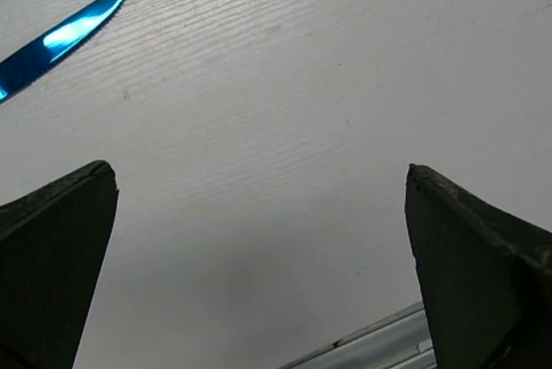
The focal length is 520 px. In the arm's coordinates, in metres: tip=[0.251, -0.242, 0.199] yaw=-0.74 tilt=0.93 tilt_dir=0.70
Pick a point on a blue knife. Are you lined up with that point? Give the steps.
Blue knife: at (43, 53)
Spot straight below the gripper: (218, 150)
Gap right in the image ≈ -0.108 m
Gap up in the image ≈ 0.059 m
Image right, in the arm's axes = (cos(yaw), sin(yaw)) = (cos(-0.74), sin(-0.74)) = (0.738, -0.674)
Image up, in the arm's axes = (-sin(yaw), cos(yaw)) = (0.674, 0.738)
Move = gap right × image right + gap up × image up = -0.108 × (0.738, -0.674) + 0.059 × (0.674, 0.738) = (-0.040, 0.116) m
Target = tip + move = (0.251, -0.242) + (-0.040, 0.116) = (0.211, -0.126) m
Distance to move = √((-0.040)² + 0.116²) = 0.123 m
Lined up (within 0.02 m)? 0.123 ≥ 0.02, so no
